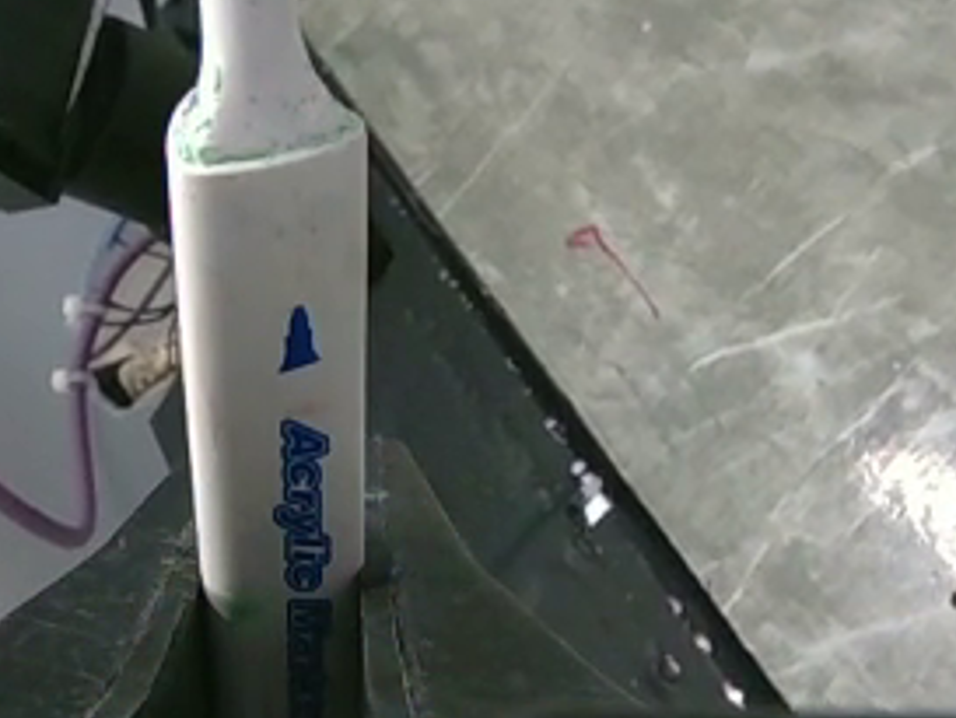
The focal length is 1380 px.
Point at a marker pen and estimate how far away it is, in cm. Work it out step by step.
Location: (264, 152)
Edge pixels: (187, 388), (362, 388)
Size in pixels = 362 - 187 = 175 px
Actual size ≈ 1.2 cm
Distance from the camera = focal length · actual size / size in pixels = 1380 · 1.2 / 175 = 9.5 cm
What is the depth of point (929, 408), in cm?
27.4
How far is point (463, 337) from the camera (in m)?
0.382
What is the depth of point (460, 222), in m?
0.399
